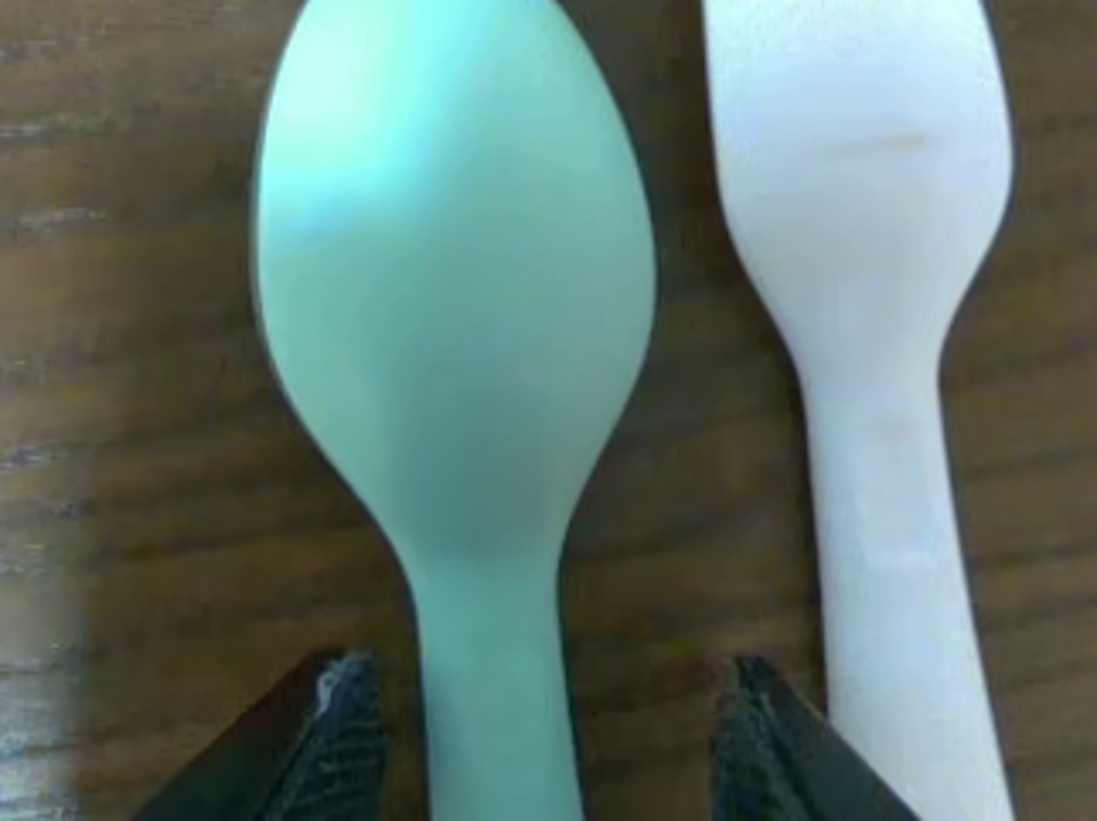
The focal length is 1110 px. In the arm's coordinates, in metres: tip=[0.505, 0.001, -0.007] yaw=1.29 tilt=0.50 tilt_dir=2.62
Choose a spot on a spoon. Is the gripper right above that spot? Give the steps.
Spoon: at (454, 240)
Where the gripper would land: (527, 739)
Error right in the picture ≈ -0.007 m
Error up in the picture ≈ 0.043 m
Picture right, in the arm's axes = (cos(yaw), sin(yaw)) = (cos(1.29), sin(1.29)) = (0.277, 0.961)
Picture up, in the arm's axes = (-sin(yaw), cos(yaw)) = (-0.961, 0.277)
Move = error right × picture right + error up × picture up = -0.007 × (0.277, 0.961) + 0.043 × (-0.961, 0.277) = (-0.043, 0.005) m
Target = tip + move = (0.505, 0.001) + (-0.043, 0.005) = (0.462, 0.006) m
Distance to move = √((-0.043)² + 0.005²) = 0.043 m
Lined up (within 0.02 m)? 0.043 ≥ 0.02, so no
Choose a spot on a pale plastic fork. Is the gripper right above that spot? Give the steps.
Pale plastic fork: at (856, 83)
Where the gripper would land: (527, 739)
Error right in the picture ≈ 0.028 m
Error up in the picture ≈ 0.058 m
Picture right, in the arm's axes = (cos(yaw), sin(yaw)) = (cos(1.29), sin(1.29)) = (0.277, 0.961)
Picture up, in the arm's axes = (-sin(yaw), cos(yaw)) = (-0.961, 0.277)
Move = error right × picture right + error up × picture up = 0.028 × (0.277, 0.961) + 0.058 × (-0.961, 0.277) = (-0.048, 0.043) m
Target = tip + move = (0.505, 0.001) + (-0.048, 0.043) = (0.457, 0.044) m
Distance to move = √((-0.048)² + 0.043²) = 0.064 m
Lined up (within 0.02 m)? 0.064 ≥ 0.02, so no
